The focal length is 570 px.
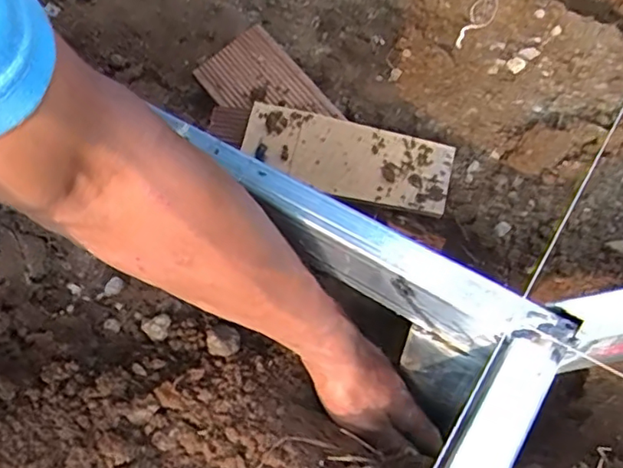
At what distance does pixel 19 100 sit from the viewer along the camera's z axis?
20.2cm

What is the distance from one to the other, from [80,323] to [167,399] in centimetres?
11.0

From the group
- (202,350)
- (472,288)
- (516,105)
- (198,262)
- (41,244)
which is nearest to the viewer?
(198,262)

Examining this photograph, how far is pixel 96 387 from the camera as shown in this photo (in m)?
0.40

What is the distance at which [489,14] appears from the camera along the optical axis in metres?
0.61

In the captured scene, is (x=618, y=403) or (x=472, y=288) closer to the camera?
(x=472, y=288)

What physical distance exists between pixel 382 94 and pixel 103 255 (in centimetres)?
36.0

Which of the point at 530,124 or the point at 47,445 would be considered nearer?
the point at 47,445

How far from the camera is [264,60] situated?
55.4 centimetres

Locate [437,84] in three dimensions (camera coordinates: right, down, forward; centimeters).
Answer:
(12.6, -15.0, 57.8)

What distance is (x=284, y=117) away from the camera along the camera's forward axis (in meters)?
0.50

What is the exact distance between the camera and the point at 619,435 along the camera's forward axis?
0.43 metres

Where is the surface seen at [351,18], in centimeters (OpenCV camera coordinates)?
(4.3, -23.6, 62.7)

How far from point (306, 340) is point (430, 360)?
0.10m

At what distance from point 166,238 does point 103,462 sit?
0.18 meters

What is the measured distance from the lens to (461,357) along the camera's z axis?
1.322 feet

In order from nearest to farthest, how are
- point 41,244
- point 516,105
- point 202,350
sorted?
point 202,350 → point 41,244 → point 516,105

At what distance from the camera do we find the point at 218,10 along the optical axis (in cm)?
65.1

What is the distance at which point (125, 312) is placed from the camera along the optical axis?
46.6 centimetres

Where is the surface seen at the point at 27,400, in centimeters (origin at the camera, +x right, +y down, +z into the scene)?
(-19.7, 11.5, 38.3)

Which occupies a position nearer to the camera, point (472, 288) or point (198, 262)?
point (198, 262)

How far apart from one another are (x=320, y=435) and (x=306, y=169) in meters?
0.22

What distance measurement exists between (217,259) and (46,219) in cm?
9.4
